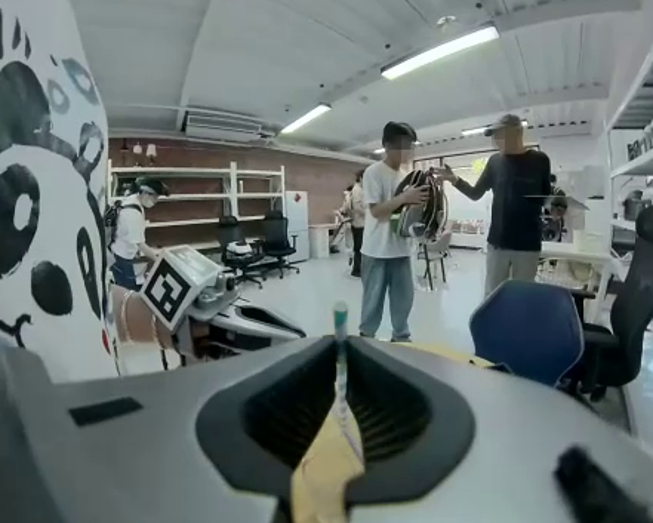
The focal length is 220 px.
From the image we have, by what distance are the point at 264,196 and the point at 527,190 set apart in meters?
4.23

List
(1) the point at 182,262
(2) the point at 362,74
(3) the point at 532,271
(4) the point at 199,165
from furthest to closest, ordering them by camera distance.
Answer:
1. (4) the point at 199,165
2. (2) the point at 362,74
3. (3) the point at 532,271
4. (1) the point at 182,262

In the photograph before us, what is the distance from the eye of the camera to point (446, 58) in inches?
70.63

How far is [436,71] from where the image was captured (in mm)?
2098

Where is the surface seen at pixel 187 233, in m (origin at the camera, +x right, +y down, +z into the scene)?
(-2.583, -0.459, 3.802)

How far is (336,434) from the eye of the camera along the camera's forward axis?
38.6 cm

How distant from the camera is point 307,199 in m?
5.29

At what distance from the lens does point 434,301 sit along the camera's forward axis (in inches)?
105.08

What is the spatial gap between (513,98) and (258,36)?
3843 millimetres

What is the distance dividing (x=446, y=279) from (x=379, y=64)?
129.97 inches

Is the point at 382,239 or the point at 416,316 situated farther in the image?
the point at 416,316

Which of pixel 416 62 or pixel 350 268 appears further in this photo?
pixel 350 268

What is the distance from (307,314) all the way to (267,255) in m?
1.66

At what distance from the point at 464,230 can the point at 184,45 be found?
21.554ft

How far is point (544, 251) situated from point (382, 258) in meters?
1.45

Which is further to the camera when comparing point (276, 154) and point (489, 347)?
point (276, 154)

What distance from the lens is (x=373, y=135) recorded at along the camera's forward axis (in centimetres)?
460.3

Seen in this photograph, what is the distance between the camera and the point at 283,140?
4611mm

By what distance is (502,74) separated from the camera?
6.060 ft

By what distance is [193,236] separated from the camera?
3.87m

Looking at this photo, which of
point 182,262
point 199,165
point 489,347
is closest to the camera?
point 182,262

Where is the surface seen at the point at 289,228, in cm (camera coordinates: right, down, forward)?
(-78.8, -67.9, 468.0)

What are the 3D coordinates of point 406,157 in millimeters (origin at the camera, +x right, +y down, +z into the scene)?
(524, -673, 1308)
